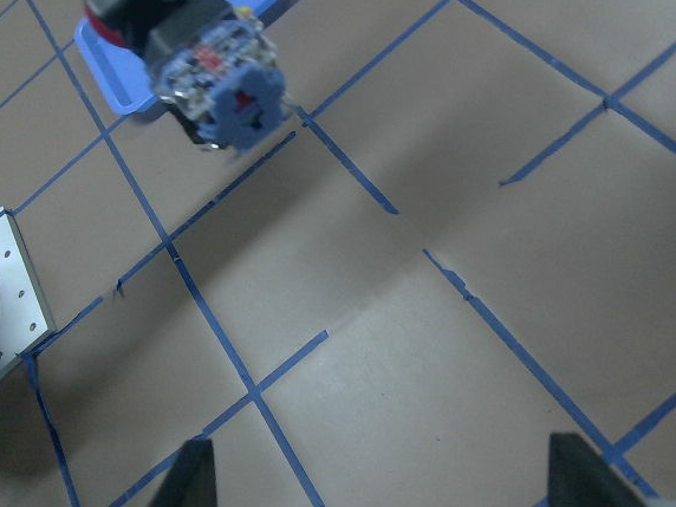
In this picture, how far from the camera is point (x=60, y=247), in cm? Round it. Answer in JSON. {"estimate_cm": 78}
What is the distance between the camera and point (x=244, y=215), in cm? Round it. Answer in JSON. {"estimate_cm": 68}
point (x=254, y=457) or point (x=143, y=145) nearer to camera
Answer in JSON. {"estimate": "point (x=254, y=457)"}
Guess how far point (x=599, y=372) is from the lens. Answer in cm. Round it. Answer in JSON. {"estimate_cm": 48}
